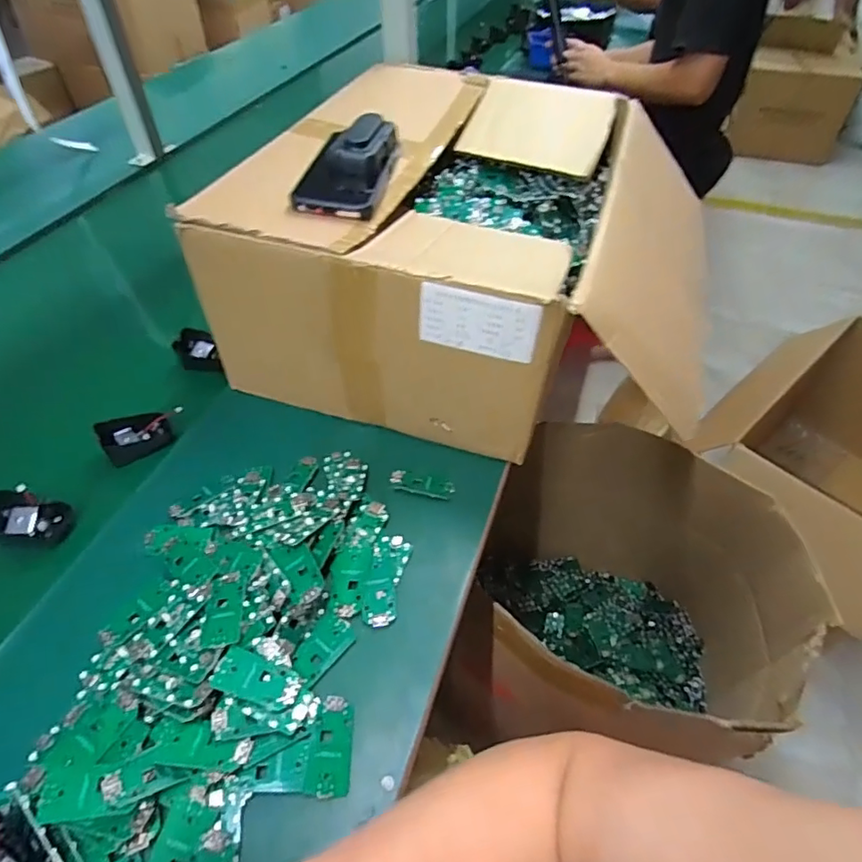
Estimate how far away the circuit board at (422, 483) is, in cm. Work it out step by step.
Endpoints: (389, 476), (454, 492)
Actual size ≈ 6.8 cm
Apparent size = sqrt((454 - 389)^2 + (492 - 476)^2) = 67 px
Focal length ≈ 540 px
Distance = focal length * actual size / apparent size = 540 * 6.8 / 67 = 54.8 cm
